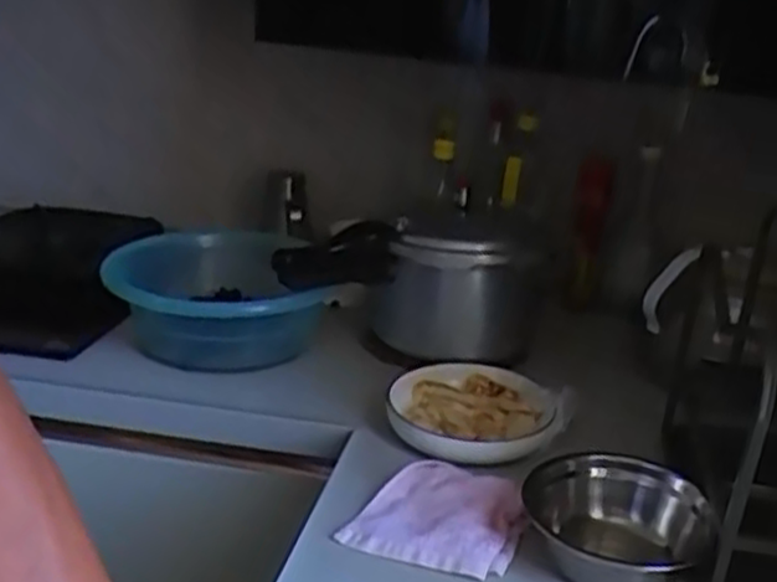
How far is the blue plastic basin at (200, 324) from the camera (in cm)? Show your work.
Edge pixels: (108, 291), (338, 291)
True size ≈ 29.2 cm
Apparent size = 338 − 108 = 230 px
Focal length ≈ 870 px
Distance = focal length × true size ÷ apparent size = 870 × 29.2 ÷ 230 = 110.5 cm
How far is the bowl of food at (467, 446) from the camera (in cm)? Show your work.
Edge pixels: (386, 393), (568, 423)
True size ≈ 20.3 cm
Apparent size = √((568 − 386)² + (423 − 393)²) = 184 px
Distance = focal length × true size ÷ apparent size = 870 × 20.3 ÷ 184 = 96.0 cm
